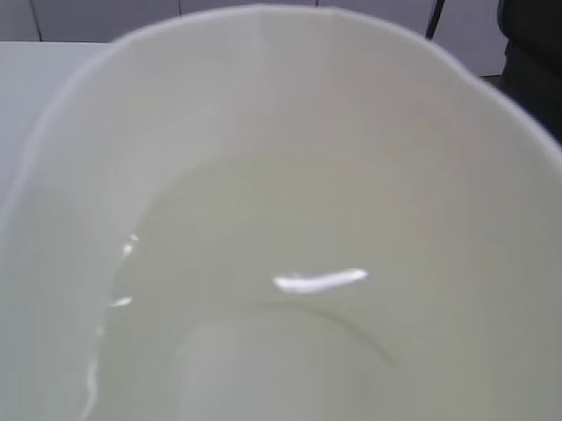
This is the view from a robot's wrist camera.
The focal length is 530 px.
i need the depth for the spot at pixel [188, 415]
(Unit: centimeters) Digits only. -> 20.2
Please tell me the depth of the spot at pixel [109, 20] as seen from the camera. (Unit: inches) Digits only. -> 56.8
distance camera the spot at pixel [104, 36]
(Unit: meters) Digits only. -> 1.472
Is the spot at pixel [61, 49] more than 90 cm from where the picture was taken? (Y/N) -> N
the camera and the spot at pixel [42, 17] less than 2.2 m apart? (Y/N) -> Y
